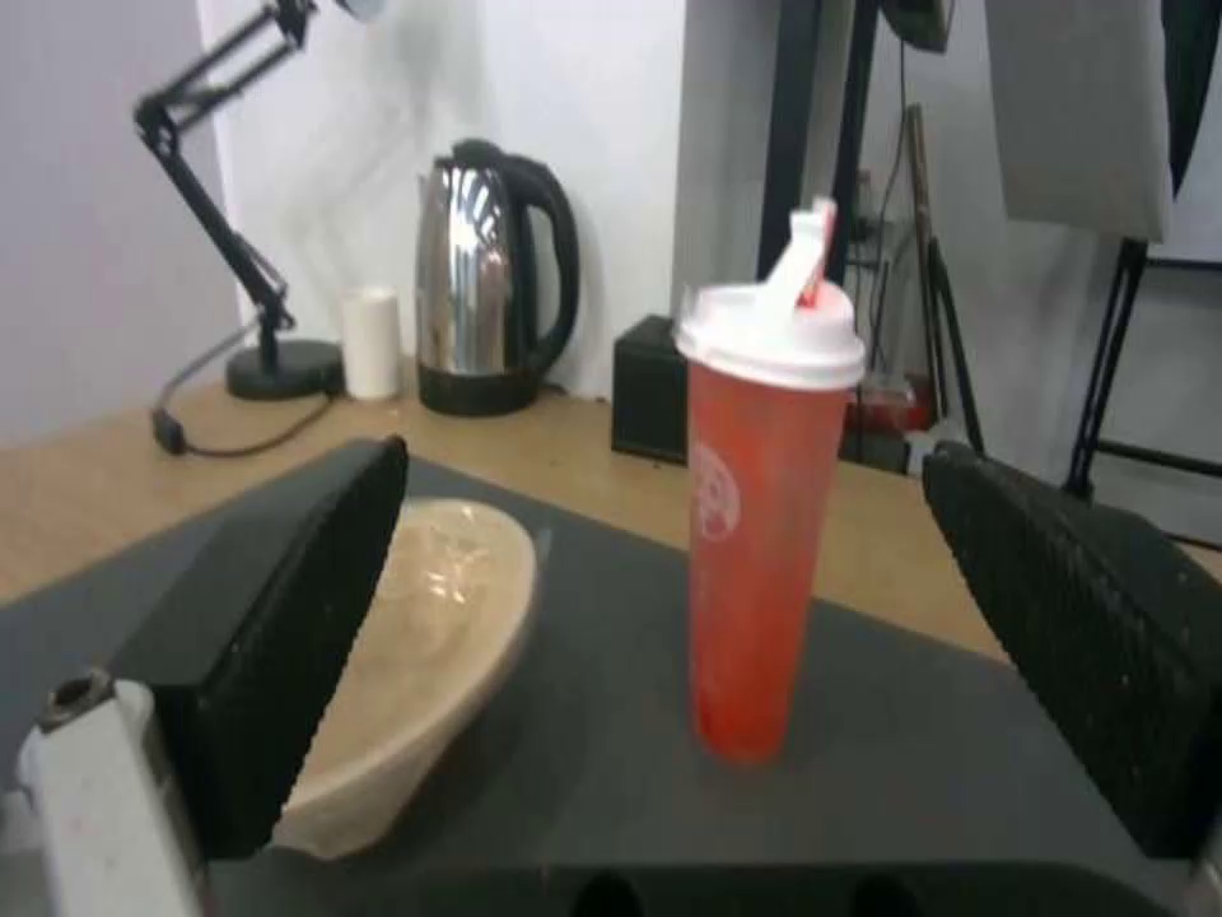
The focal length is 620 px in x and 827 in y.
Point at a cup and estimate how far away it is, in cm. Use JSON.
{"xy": [371, 345], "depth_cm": 74.8}
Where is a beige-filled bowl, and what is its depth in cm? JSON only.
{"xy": [439, 641], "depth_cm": 37.3}
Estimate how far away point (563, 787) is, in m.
0.329
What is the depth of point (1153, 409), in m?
2.332
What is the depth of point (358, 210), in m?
0.961
